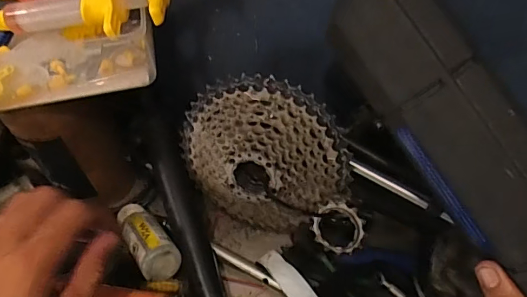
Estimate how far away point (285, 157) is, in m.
0.374
